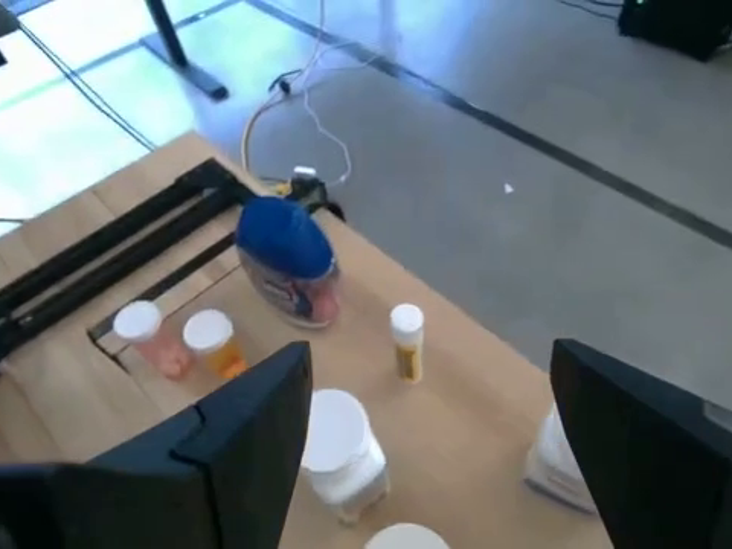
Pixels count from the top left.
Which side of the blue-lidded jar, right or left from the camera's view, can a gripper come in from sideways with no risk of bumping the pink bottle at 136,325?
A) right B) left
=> A) right
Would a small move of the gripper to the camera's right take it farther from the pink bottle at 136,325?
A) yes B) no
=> A) yes
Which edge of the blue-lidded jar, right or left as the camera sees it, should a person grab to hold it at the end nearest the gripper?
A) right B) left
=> A) right
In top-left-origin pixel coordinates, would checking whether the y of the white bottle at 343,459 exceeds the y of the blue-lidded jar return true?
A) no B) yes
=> B) yes
